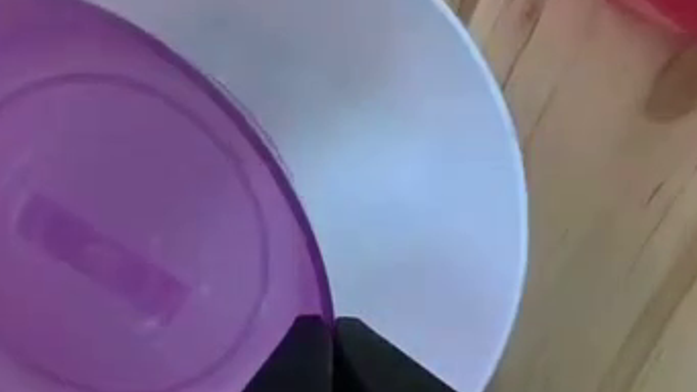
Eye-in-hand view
- Are the camera and the purple bowl at (9, 237) separated by more than 5 cm?
- Yes.
- which is deeper the spot at (217, 331) or the spot at (438, 37)
- Of the spot at (217, 331) and the spot at (438, 37), the one with the larger depth is the spot at (438, 37).
- What depth does the camera see the spot at (673, 254) at?
- Measured from the camera, the spot at (673, 254) is 22.4 cm away.
- how far between the spot at (673, 254) and the purple bowl at (9, 237)
- From the spot at (673, 254) to the purple bowl at (9, 237) it is 19.8 cm.
